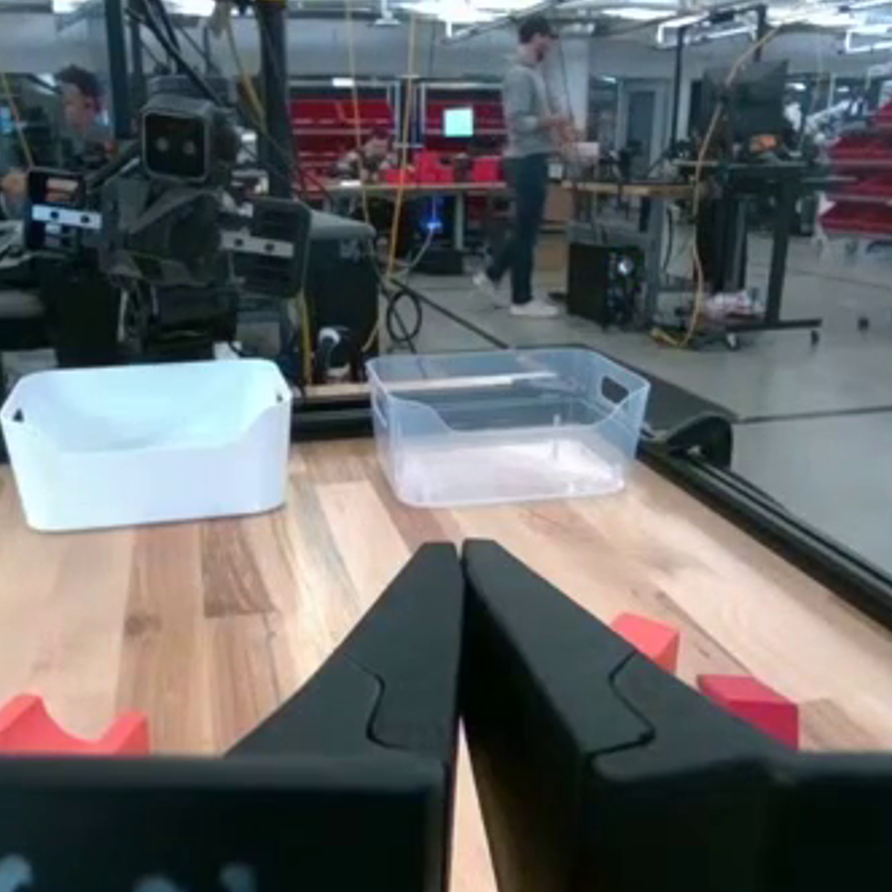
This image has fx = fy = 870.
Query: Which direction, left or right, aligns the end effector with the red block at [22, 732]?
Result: Left.
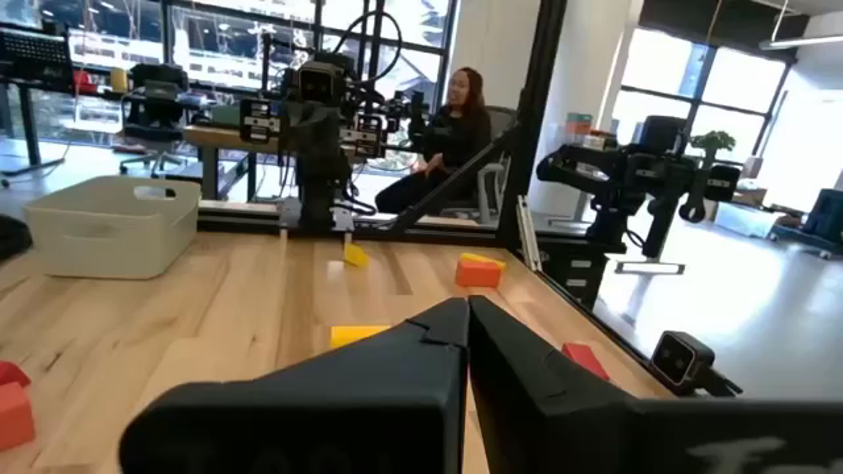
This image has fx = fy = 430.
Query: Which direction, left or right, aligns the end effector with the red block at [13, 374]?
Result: Left.
